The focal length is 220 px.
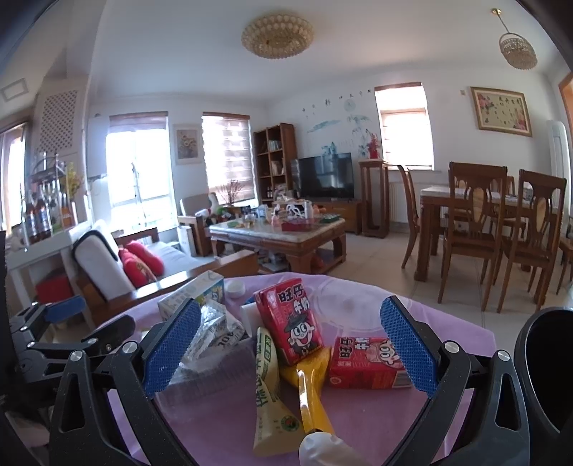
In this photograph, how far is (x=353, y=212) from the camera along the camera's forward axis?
3.123 metres

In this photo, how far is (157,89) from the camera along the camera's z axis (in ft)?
8.216

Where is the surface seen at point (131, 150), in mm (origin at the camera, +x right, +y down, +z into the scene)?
(-2365, -1381, 2543)

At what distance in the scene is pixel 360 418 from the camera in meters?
0.139

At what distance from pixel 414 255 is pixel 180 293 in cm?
246.7

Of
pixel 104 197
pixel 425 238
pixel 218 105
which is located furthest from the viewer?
pixel 218 105

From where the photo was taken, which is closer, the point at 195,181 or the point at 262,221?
the point at 262,221

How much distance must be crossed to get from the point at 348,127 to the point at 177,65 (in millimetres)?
2867

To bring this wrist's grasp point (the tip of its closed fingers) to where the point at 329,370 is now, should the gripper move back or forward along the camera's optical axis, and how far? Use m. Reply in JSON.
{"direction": "forward", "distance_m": 0.041}

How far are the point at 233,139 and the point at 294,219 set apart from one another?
9.124 ft

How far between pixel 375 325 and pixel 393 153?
343.5cm

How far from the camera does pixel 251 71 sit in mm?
2731

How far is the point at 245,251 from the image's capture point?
44.10 inches

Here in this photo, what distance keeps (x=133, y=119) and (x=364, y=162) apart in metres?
3.585

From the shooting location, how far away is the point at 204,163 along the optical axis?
11.558 ft

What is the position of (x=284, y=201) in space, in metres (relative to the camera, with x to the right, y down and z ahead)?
(-0.026, -0.443, 2.471)

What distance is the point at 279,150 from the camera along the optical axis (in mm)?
3944

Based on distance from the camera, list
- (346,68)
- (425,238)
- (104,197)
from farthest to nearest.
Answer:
1. (346,68)
2. (104,197)
3. (425,238)

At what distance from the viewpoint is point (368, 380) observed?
0.160m

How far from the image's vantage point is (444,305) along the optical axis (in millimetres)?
1259

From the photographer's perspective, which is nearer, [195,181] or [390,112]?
[390,112]

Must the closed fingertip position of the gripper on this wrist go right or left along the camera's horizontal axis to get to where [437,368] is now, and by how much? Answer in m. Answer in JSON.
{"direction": "right", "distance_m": 0.051}

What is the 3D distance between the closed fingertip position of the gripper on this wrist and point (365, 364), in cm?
10.4

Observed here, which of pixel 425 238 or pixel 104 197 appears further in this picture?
pixel 104 197

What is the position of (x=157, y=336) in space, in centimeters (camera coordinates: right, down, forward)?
(-5.2, 3.8, 7.3)

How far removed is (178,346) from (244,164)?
4427 millimetres

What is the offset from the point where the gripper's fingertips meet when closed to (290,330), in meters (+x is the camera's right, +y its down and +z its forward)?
(0.002, 0.050, 0.074)
